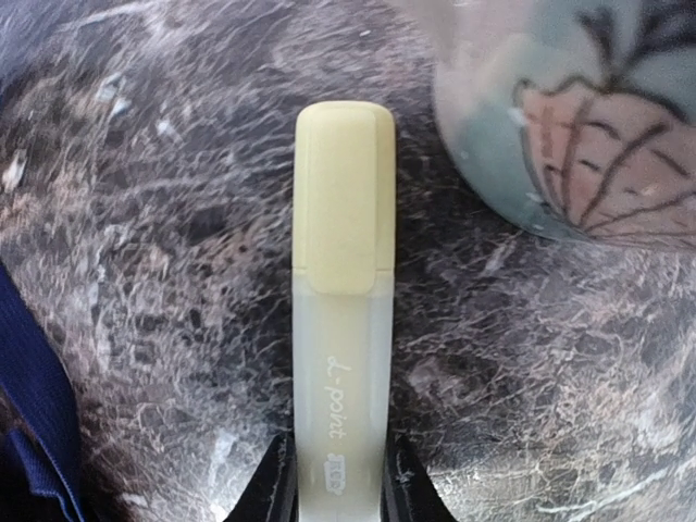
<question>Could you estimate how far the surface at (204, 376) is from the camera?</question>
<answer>100 mm</answer>
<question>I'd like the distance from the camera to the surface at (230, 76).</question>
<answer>96 mm</answer>
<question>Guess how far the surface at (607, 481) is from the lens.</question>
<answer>91 mm</answer>
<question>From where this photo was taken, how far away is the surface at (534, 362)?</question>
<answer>92 mm</answer>
